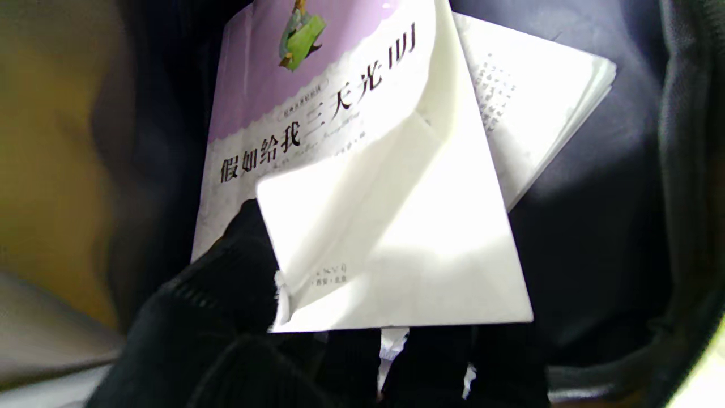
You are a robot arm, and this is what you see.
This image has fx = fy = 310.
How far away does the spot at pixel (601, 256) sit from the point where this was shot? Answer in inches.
4.4 in or so.
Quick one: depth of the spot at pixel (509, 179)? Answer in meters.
Its depth is about 0.126 m.
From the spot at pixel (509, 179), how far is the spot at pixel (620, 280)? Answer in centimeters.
About 5.1 cm, straight-line.
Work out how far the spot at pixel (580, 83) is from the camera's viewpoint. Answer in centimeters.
The spot at pixel (580, 83) sits about 11.6 cm away.
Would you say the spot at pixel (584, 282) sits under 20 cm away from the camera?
yes
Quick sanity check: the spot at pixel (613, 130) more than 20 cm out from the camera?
no
